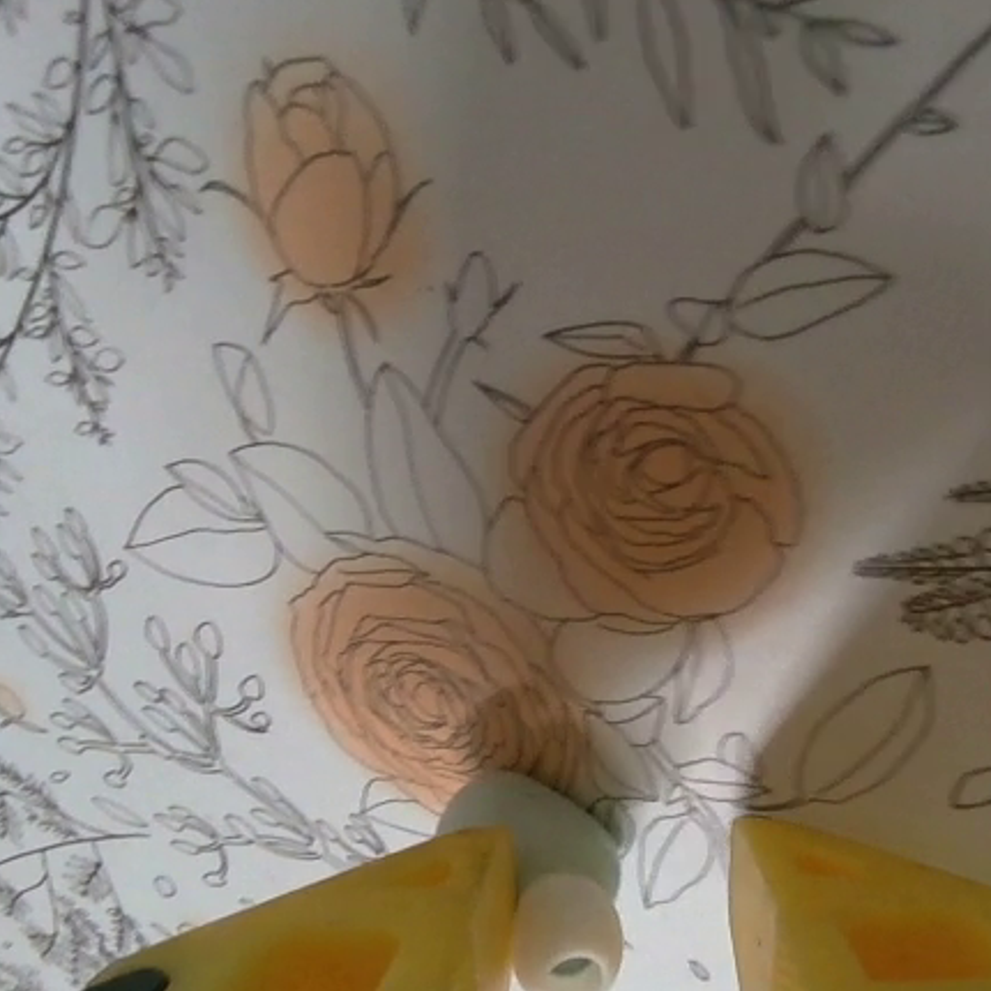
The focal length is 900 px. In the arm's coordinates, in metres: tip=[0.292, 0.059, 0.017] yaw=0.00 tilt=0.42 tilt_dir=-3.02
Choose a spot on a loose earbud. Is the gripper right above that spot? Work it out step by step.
Loose earbud: at (535, 879)
Where the gripper would land: (624, 863)
Offset right in the picture ≈ -0.008 m
Offset up in the picture ≈ -0.002 m
Picture right, in the arm's axes = (cos(yaw), sin(yaw)) = (cos(0.00), sin(0.00)) = (1.000, 0.000)
Picture up, in the arm's axes = (-sin(yaw), cos(yaw)) = (0.000, 1.000)
Move = offset right × picture right + offset up × picture up = -0.008 × (1.000, 0.000) + (-0.002) × (0.000, 1.000) = (-0.008, -0.002) m
Target = tip + move = (0.292, 0.059) + (-0.008, -0.002) = (0.284, 0.057) m
Distance to move = √((-0.008)² + (-0.002)²) = 0.008 m
Lined up (within 0.02 m)? 0.008 < 0.02, so yes
